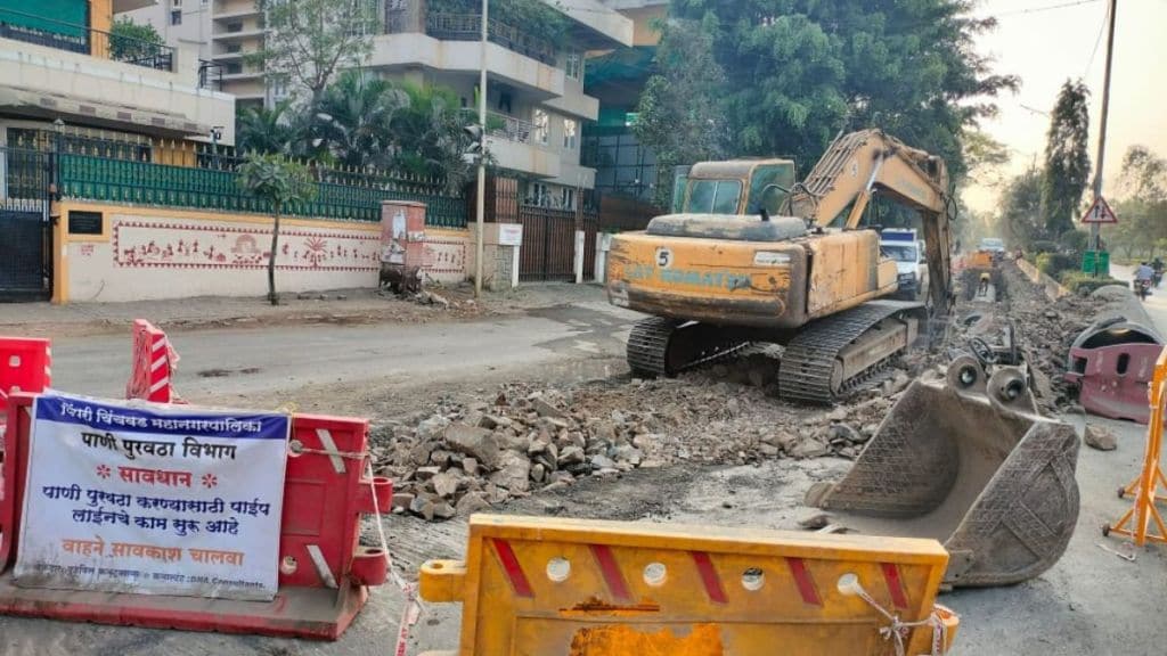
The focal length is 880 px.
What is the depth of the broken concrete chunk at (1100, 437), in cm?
799.2
